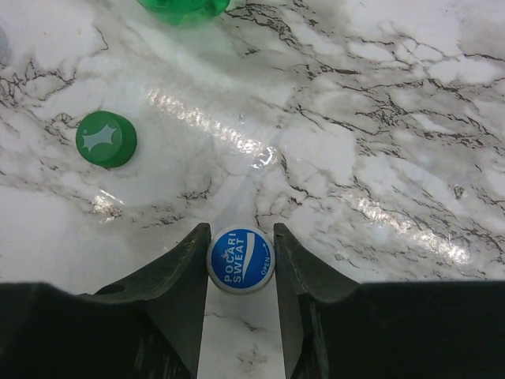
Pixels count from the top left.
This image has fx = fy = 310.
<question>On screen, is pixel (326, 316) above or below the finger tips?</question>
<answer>below</answer>
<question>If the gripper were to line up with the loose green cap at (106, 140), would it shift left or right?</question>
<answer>left</answer>
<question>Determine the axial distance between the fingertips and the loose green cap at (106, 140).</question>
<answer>approx. 1.7 inches</answer>
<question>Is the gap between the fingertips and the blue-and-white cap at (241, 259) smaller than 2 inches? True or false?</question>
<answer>true</answer>
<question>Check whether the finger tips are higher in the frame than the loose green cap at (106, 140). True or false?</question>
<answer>false</answer>
